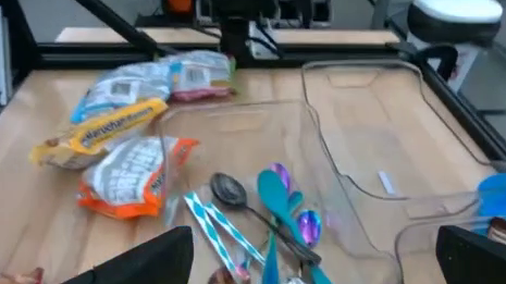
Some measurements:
Estimate the distance between the camera and the ramen packet at (x=120, y=189). Give it in metres. No need to be exact.
Answer: 0.38 m
What's the straight-line gap from fingertip to the thin teal utensil at (x=272, y=189)? Give it in metres. No need to be exact.
Answer: 0.31 m
Should the end effector go left or right so it's aligned with the ramen packet at (x=120, y=189)?
Answer: Left
